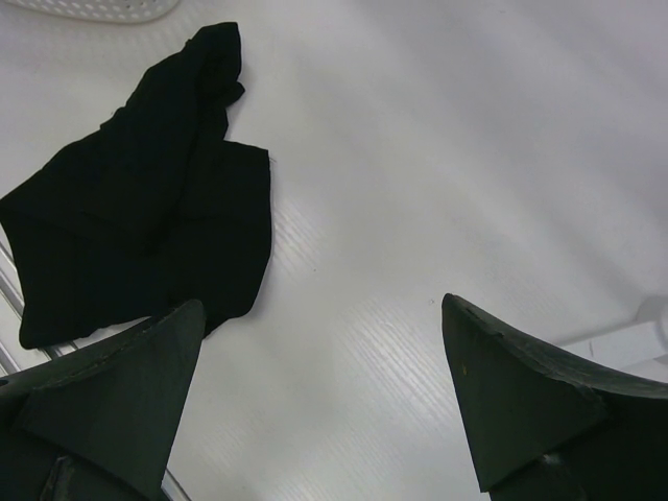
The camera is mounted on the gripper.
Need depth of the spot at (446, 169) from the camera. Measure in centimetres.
The camera is 37.2 centimetres from the spot at (446, 169).
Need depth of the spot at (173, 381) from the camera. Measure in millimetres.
122 millimetres, roughly.
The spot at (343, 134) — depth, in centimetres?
Estimated at 37.3 centimetres.
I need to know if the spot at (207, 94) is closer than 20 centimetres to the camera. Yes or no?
No.
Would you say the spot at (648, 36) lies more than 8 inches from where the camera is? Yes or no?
Yes.
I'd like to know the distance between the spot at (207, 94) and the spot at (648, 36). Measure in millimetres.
Around 447 millimetres, point to point.
